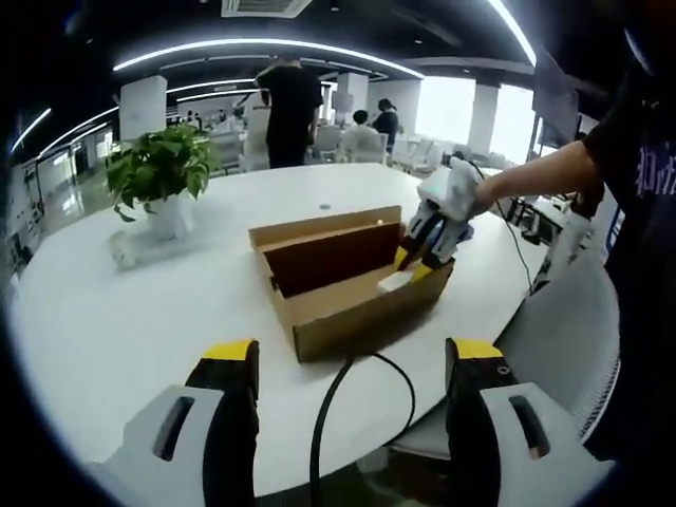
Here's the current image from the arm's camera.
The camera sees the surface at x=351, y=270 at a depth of 44.7 centimetres.
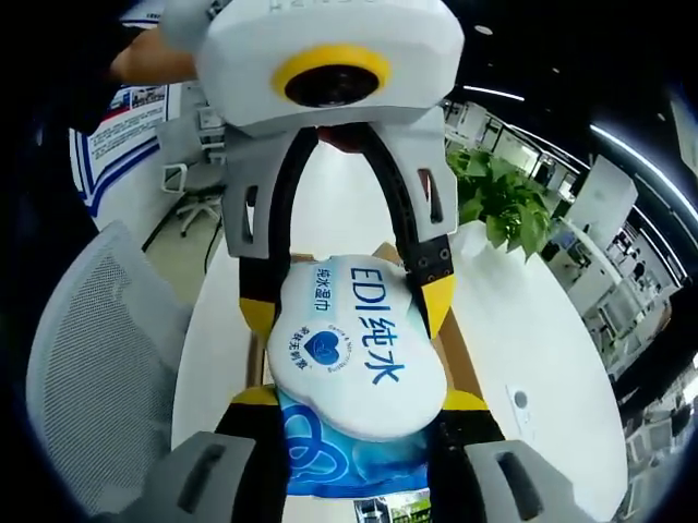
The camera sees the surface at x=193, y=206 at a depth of 156.5 centimetres.
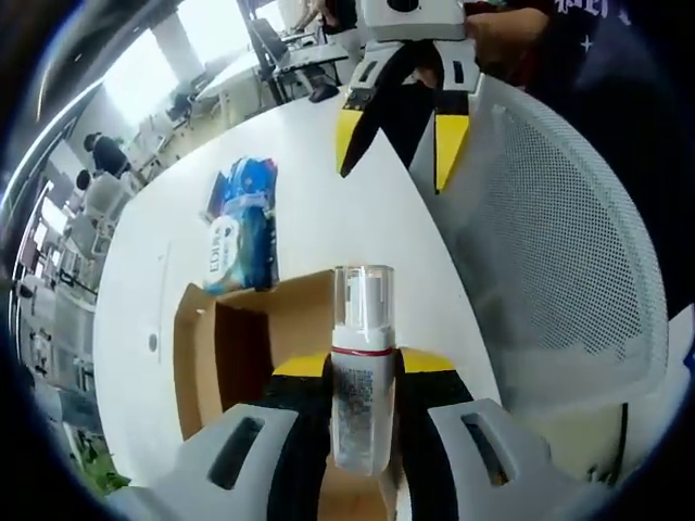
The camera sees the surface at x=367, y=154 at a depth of 42.7 centimetres.
